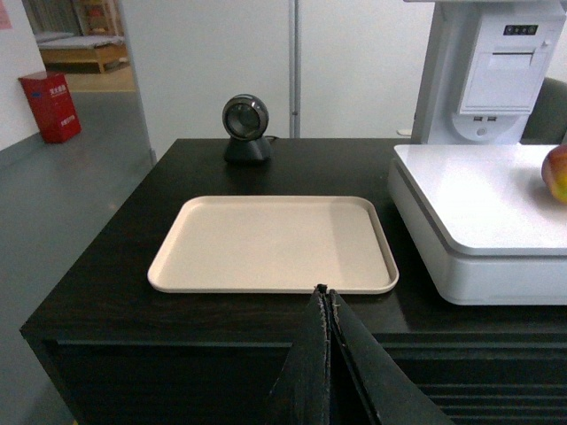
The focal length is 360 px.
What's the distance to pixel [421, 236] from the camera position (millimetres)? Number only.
437
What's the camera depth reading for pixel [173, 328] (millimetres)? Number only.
377
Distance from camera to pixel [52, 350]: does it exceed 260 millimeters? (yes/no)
Yes
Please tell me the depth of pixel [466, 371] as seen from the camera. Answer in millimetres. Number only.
389
